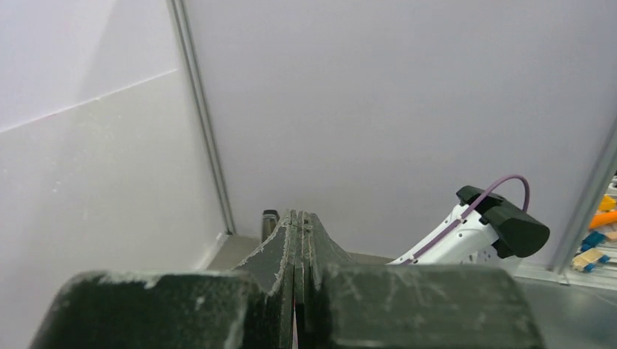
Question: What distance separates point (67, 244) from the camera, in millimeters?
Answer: 600 mm

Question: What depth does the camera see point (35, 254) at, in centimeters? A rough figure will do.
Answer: 55 cm

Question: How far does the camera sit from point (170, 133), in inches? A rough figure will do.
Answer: 34 in

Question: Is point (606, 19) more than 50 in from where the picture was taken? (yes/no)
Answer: no

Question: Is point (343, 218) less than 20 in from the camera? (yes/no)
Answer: no

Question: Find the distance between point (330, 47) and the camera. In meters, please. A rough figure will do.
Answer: 0.78 m

